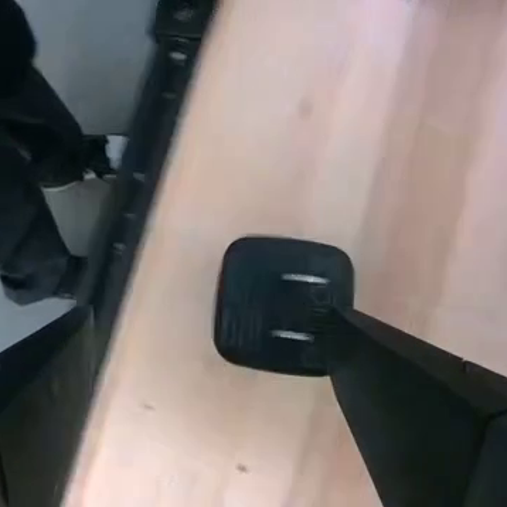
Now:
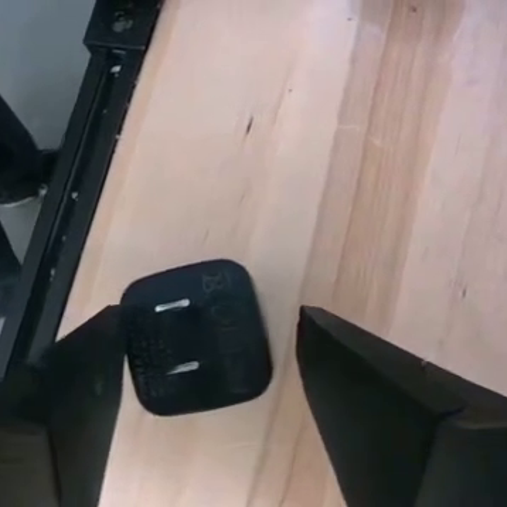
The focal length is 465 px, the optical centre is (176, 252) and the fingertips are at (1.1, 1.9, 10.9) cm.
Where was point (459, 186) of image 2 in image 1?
out of view
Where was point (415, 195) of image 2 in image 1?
[469, 174]
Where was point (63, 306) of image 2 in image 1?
[123, 283]
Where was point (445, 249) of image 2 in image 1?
[497, 229]
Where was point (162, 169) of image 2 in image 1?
[224, 149]
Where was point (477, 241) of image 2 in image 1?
out of view
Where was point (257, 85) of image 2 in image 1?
[315, 70]
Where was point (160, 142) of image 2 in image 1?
[222, 124]
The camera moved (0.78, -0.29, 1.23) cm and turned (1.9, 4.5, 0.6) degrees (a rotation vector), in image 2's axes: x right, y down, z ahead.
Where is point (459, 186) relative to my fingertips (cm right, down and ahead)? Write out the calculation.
Match in image 1: out of view, so can't triangulate
Estimated depth ≈ 13.4 cm
Right of the camera = (x - centre x) * depth / focal length = (459 - 176) * 13.4 / 465 = 8.2 cm
Down from the camera = (y - centre y) * depth / focal length = (186 - 252) * 13.4 / 465 = -1.9 cm
Offset = (right, down, depth) - fingertips = (8.2, -1.9, 13.4) - (1.1, 1.9, 10.9) = (7.1, -3.8, 2.5) cm
Between the fingers? no
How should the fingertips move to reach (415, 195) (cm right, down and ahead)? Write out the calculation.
Match in image 1: (469, 174)
Lens distortion: small
With the camera's turn undone = (469, 174) rotated by (-1.9, -4.5, -0.6) degrees = (418, 190)
Shift in y = 190 - 195 = -5 px, too small to triangulate
Estimated depth ≈ 13.7 cm
Right of the camera = (x - centre x) * depth / focal length = (415 - 176) * 13.7 / 465 = 7.0 cm
Down from the camera = (y - centre y) * depth / focal length = (195 - 252) * 13.7 / 465 = -1.7 cm
Offset = (right, down, depth) - fingertips = (7.0, -1.7, 13.7) - (1.1, 1.9, 10.9) = (5.9, -3.6, 2.8) cm
Between the fingers? no
